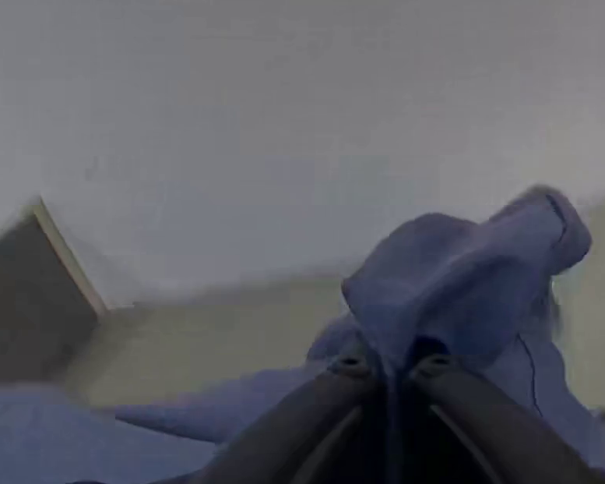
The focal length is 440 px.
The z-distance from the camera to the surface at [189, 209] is 39.6 in.
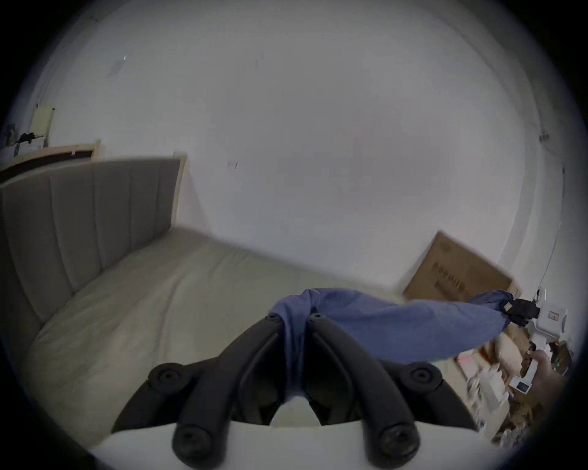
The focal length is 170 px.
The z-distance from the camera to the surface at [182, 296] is 17.1 in.
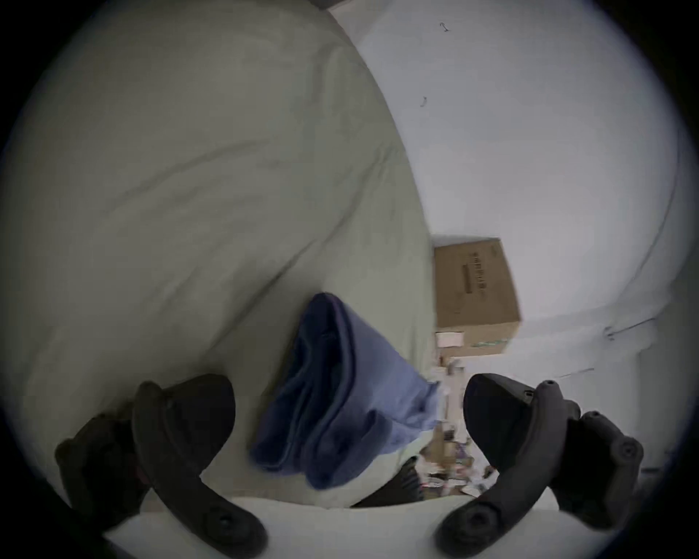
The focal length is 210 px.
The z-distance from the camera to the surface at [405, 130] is 30.7 in.
